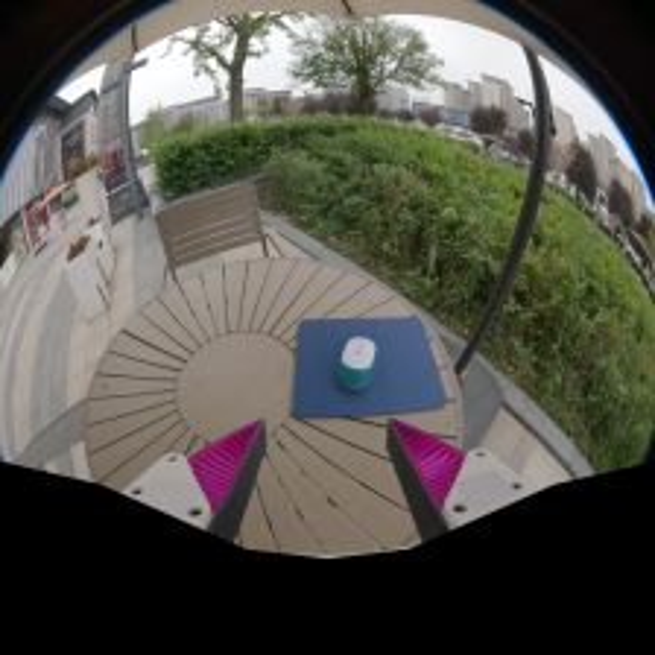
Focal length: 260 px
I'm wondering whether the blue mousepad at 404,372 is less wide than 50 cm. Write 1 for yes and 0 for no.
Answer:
1
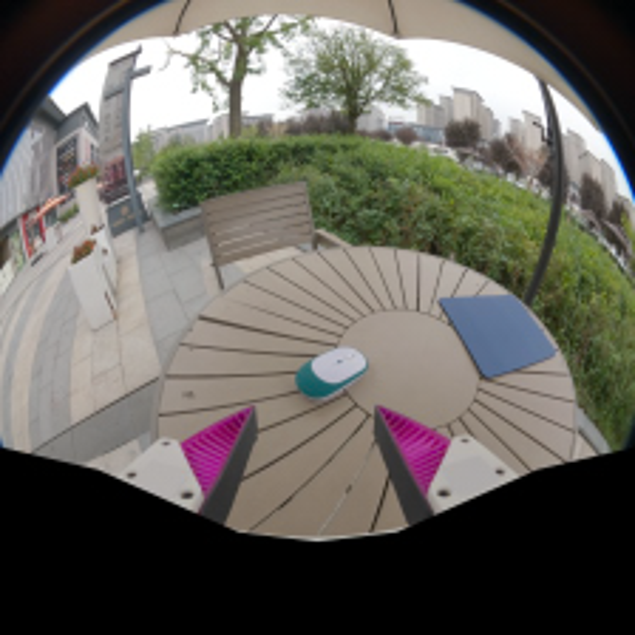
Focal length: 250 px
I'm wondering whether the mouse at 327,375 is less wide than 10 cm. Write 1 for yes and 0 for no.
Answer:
1
